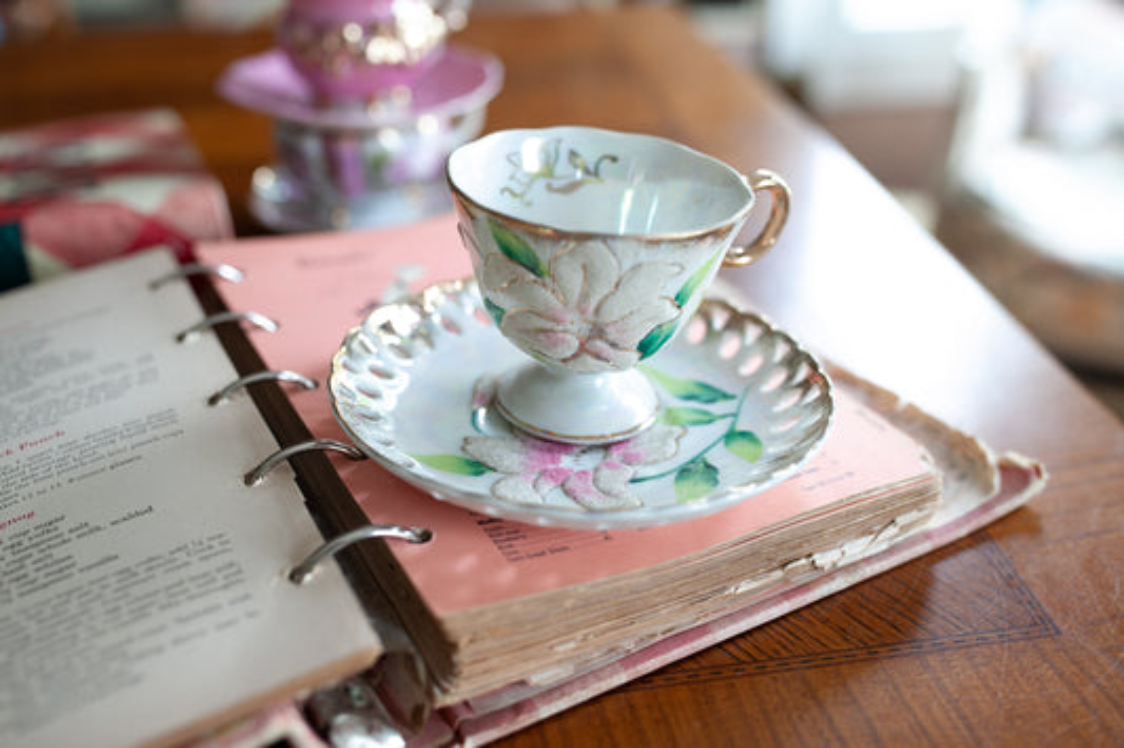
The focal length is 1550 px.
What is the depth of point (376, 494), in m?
0.40
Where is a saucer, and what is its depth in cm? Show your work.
Pixel: (557, 483)
Edge pixels: (330, 395), (823, 432)
Apparent size = sqrt((823 - 330)**2 + (432 - 395)**2) = 494 px
Actual size ~ 13.5 cm
Distance from the camera = focal length * actual size / apparent size = 1550 * 13.5 / 494 = 42.4 cm
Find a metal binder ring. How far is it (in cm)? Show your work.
Pixel: (351, 540)
Edge pixels: (289, 569), (429, 529)
Apparent size = sqrt((429 - 289)**2 + (569 - 529)**2) = 146 px
Actual size ~ 3.5 cm
Distance from the camera = focal length * actual size / apparent size = 1550 * 3.5 / 146 = 37.2 cm
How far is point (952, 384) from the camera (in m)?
0.52
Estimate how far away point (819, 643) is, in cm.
40.3
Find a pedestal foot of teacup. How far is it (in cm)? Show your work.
Pixel: (576, 403)
Edge pixels: (496, 399), (659, 409)
Apparent size = sqrt((659 - 496)**2 + (409 - 399)**2) = 163 px
Actual size ~ 4.5 cm
Distance from the camera = focal length * actual size / apparent size = 1550 * 4.5 / 163 = 42.8 cm
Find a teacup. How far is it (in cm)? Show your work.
Pixel: (595, 262)
Edge pixels: (536, 435), (646, 135)
Apparent size = sqrt((646 - 536)**2 + (435 - 135)**2) = 320 px
Actual size ~ 8.7 cm
Distance from the camera = focal length * actual size / apparent size = 1550 * 8.7 / 320 = 42.1 cm
